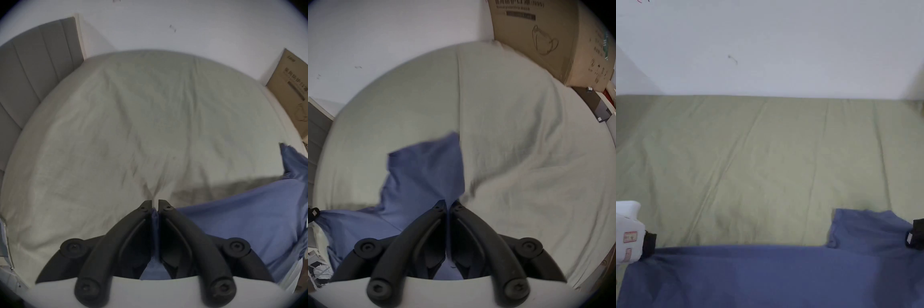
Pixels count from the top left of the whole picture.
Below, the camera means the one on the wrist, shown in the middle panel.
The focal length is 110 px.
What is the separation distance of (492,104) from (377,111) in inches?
15.33

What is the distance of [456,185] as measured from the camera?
0.184 m

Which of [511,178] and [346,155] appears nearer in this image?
[511,178]

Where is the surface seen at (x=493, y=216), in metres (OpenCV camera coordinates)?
(0.053, 0.098, 0.160)

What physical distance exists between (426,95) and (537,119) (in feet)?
0.983

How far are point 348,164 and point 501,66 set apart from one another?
0.636 m

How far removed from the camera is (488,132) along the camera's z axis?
8.53 inches

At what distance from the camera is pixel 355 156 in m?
0.261

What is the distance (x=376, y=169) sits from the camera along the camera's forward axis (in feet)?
0.746

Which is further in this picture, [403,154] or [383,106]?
[383,106]

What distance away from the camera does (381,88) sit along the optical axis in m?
0.411

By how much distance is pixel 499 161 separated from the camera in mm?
192

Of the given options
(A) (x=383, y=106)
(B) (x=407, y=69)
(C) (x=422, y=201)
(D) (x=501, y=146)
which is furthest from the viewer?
(B) (x=407, y=69)

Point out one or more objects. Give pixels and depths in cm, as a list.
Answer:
- sleeve [427, 166]: 19.6 cm

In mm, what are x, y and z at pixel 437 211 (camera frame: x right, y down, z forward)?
(-18, 46, 82)

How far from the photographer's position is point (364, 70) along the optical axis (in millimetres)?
427

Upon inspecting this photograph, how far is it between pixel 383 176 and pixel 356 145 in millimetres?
216

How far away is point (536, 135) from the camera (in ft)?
0.655
